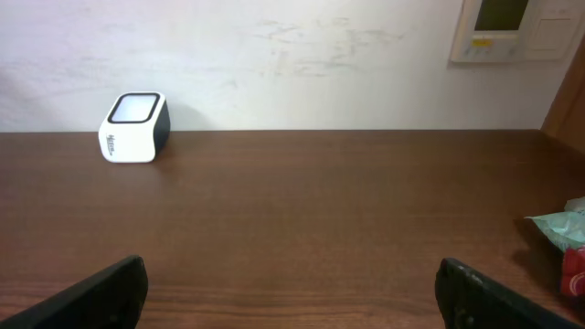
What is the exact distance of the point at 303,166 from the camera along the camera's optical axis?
493 millimetres

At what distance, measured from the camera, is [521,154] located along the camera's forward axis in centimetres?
53.6

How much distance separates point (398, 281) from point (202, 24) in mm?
512

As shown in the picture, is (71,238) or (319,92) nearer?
(71,238)

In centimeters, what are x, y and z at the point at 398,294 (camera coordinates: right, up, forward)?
(10.4, -12.5, 28.1)

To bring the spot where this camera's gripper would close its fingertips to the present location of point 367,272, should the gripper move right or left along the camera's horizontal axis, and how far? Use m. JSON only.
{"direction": "right", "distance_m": 0.080}

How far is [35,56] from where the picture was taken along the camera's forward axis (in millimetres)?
553

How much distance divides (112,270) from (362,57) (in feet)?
1.85

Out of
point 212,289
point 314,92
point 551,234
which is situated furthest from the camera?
point 314,92

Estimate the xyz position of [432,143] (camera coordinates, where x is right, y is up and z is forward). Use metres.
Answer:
(0.279, 0.040, 0.576)

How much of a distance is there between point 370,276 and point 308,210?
0.12 m

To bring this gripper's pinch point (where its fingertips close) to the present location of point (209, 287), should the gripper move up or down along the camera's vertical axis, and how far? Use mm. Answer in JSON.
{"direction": "down", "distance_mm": 86}

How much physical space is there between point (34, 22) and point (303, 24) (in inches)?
18.98

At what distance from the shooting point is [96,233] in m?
0.35

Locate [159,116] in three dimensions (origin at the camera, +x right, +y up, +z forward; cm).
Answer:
(-22.7, 8.2, 51.6)

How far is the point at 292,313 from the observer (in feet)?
0.86

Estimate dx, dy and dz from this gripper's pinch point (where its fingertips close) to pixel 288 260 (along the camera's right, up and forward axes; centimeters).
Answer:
(-0.1, -6.9, 22.3)

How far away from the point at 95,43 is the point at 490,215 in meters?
0.70

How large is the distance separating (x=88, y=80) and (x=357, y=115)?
1.780 feet

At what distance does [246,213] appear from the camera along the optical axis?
38.7cm

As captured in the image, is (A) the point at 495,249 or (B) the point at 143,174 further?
(B) the point at 143,174

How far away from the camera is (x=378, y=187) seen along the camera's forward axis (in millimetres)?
439

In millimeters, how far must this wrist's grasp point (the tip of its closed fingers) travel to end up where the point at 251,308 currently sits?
201

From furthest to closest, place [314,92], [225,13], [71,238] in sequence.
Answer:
[314,92]
[225,13]
[71,238]

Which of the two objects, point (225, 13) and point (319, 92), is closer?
point (225, 13)

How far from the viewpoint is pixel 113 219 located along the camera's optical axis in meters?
0.38

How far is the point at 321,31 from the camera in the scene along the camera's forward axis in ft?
1.76
